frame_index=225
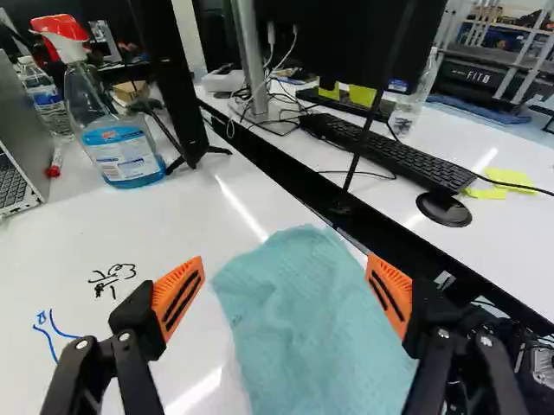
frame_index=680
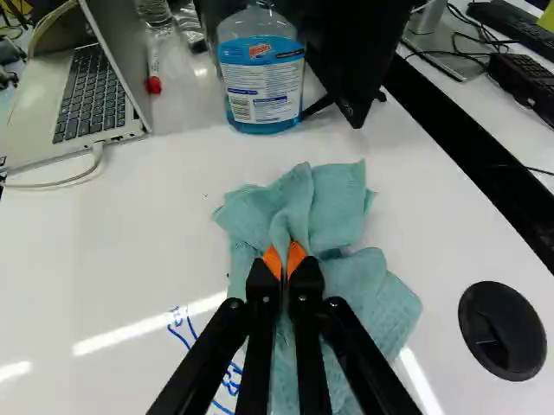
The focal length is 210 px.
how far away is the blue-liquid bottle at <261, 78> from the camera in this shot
around 23.5 cm
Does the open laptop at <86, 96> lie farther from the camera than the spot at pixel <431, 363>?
yes
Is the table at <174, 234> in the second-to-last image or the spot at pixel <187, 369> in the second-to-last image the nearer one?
the spot at pixel <187, 369> in the second-to-last image
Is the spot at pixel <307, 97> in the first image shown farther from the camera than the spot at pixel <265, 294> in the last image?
yes
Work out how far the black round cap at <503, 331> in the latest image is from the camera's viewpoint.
around 19.1 cm
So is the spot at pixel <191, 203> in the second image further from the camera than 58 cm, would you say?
no
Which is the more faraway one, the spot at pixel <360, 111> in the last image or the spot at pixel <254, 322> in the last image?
the spot at pixel <360, 111> in the last image
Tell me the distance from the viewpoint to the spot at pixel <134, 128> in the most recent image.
around 29.3 cm
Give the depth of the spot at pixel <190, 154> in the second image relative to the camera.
around 29.0 cm
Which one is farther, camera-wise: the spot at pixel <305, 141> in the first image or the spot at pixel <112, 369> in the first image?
the spot at pixel <305, 141> in the first image
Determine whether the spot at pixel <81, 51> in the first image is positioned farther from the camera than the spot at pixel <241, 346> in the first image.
yes
